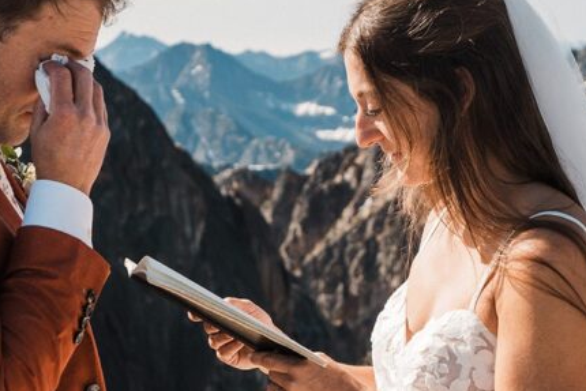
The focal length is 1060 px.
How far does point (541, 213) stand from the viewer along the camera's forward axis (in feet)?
9.75

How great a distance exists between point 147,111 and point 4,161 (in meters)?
61.2

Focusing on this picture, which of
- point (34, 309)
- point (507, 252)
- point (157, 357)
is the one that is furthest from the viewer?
point (157, 357)

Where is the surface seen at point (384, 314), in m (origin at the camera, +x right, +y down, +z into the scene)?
(0.31, 0.41, 3.63)

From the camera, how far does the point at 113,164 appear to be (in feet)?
195

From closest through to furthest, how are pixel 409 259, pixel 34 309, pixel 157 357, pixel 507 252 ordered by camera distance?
pixel 34 309 < pixel 507 252 < pixel 409 259 < pixel 157 357

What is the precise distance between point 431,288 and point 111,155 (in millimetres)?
58637

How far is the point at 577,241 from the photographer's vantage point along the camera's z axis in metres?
2.91

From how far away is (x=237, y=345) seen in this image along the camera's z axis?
3032 mm

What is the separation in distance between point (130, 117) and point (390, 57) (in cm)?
5908

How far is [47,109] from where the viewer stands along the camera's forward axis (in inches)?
106

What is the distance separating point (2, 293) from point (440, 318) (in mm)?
1309

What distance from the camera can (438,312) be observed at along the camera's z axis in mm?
3269

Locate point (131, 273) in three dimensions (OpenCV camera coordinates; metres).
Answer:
(-0.40, 0.19, 2.59)

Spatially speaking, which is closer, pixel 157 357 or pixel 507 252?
pixel 507 252

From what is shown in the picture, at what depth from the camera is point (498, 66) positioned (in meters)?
3.13

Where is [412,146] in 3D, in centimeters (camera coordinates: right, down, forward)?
(35, -14, 318)

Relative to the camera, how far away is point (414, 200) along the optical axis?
3.66m

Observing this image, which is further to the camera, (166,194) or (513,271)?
(166,194)

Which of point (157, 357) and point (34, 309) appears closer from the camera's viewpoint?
point (34, 309)

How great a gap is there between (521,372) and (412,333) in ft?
2.24

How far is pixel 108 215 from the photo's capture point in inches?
2284

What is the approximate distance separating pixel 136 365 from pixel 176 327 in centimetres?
300
